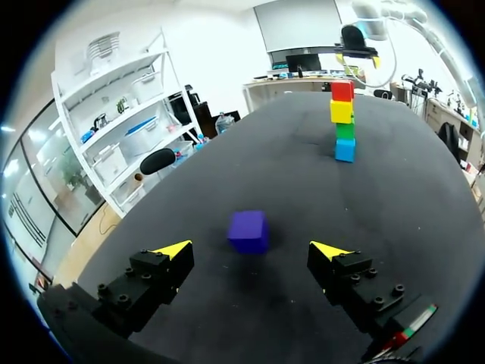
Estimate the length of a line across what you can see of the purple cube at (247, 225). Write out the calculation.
Physical size ≈ 4.3 cm
Endpoints: (246, 210), (249, 254)
Size in the image = sqrt((249 - 246)^2 + (254 - 210)^2) = 44 px
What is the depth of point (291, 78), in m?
2.112
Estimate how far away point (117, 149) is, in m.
0.927
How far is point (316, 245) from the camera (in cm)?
9.3
